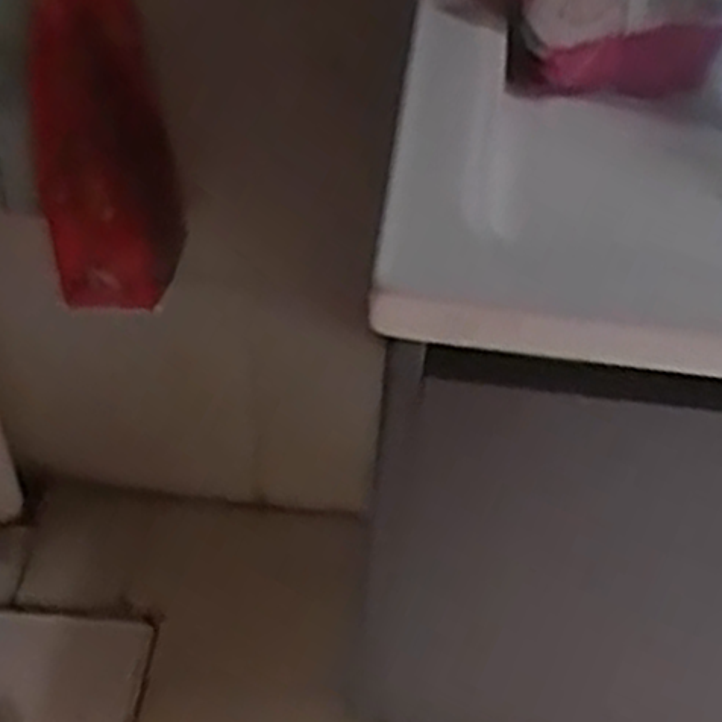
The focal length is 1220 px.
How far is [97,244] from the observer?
44.45 inches

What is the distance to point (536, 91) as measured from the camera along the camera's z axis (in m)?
0.970

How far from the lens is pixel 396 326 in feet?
2.304

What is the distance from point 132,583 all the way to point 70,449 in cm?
18.6

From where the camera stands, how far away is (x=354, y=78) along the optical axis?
117.1cm

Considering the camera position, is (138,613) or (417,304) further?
(138,613)

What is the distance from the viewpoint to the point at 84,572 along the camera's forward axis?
152.0cm

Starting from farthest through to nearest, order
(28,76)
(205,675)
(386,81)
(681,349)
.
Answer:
(205,675), (386,81), (28,76), (681,349)

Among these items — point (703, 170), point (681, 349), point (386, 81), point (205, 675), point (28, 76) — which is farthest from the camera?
point (205, 675)

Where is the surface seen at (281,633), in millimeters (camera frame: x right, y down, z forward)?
(-94, 322, 1431)

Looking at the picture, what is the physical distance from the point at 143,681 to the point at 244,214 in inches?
22.82

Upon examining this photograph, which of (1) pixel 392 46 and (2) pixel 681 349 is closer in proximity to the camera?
(2) pixel 681 349

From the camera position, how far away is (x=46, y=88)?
41.57 inches

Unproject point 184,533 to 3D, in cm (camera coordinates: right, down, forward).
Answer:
(-22.1, 21.7, 153.4)

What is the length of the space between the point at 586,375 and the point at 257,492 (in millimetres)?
808

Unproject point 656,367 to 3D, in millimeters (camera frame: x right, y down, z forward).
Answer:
(171, 4, 700)

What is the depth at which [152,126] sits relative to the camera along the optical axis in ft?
3.798

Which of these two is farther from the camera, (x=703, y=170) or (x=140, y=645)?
(x=140, y=645)

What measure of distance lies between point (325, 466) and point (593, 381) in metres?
0.675

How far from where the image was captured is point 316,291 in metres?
1.278

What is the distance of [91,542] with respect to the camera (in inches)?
60.51

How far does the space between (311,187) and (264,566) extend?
0.490 metres

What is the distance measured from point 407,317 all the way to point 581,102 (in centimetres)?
33.6
